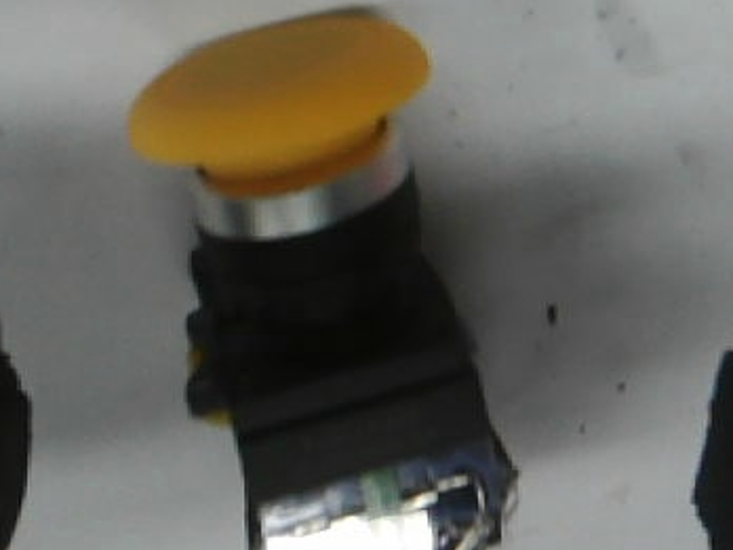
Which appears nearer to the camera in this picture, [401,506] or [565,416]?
[401,506]

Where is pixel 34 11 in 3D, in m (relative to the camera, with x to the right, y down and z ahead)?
(-0.045, -0.036, 0.138)

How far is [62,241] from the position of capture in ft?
0.492

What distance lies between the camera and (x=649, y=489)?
181mm

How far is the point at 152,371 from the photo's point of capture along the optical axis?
0.523 ft

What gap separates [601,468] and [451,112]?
6.8cm

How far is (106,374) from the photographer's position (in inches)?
6.24

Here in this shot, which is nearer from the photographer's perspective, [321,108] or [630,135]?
[321,108]

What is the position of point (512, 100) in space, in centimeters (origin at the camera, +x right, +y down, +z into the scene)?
(2.2, -2.6, 15.3)

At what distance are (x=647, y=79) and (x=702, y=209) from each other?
0.024 meters

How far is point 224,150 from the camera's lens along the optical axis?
0.379ft

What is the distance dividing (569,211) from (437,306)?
0.035m

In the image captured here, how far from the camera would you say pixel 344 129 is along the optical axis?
117 mm

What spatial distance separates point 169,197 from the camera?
15.0 centimetres

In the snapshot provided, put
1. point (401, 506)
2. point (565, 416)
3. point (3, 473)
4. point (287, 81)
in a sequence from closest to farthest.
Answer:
point (3, 473) → point (287, 81) → point (401, 506) → point (565, 416)

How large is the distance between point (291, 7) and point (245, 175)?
32 millimetres

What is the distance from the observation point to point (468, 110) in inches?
6.00

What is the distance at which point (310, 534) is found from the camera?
14.0 cm

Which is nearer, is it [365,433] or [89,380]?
[365,433]

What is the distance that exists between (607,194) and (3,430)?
0.099 metres

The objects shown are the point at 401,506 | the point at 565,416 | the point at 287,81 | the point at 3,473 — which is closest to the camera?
the point at 3,473

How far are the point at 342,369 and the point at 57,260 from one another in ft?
0.155

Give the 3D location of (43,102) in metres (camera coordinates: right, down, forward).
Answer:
(-0.045, -0.024, 0.143)
